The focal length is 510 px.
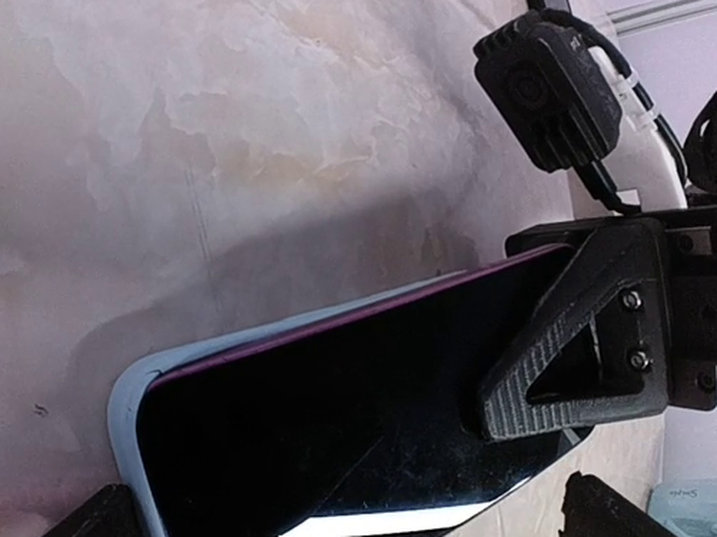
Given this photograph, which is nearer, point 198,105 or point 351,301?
point 198,105

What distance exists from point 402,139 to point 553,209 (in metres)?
0.149

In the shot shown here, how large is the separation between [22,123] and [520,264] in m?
0.137

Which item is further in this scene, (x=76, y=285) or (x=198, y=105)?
(x=198, y=105)

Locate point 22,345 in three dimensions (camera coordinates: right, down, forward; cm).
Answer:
(-6.7, 1.6, 8.5)

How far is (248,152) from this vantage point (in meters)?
0.132

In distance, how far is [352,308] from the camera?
0.395ft

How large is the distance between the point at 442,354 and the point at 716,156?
15.0 cm

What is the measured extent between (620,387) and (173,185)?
149mm

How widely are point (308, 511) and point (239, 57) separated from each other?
0.120 meters

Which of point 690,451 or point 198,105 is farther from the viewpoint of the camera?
point 690,451

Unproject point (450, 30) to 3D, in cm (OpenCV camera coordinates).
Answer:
(4.5, -11.5, 22.5)

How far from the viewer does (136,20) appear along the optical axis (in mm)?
108

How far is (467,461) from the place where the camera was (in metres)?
0.132

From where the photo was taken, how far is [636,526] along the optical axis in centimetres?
7.0

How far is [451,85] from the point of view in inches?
8.57

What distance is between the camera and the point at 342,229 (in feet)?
0.511

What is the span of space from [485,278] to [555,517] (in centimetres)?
21.3

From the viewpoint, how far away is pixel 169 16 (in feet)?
0.379

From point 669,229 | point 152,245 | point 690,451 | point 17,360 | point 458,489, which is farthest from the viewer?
point 690,451

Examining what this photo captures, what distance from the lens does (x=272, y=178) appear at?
0.450 ft

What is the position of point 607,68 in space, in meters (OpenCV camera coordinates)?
(0.088, -0.070, 0.153)

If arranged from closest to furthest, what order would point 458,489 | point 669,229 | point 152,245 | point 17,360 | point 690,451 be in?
point 17,360
point 152,245
point 458,489
point 669,229
point 690,451
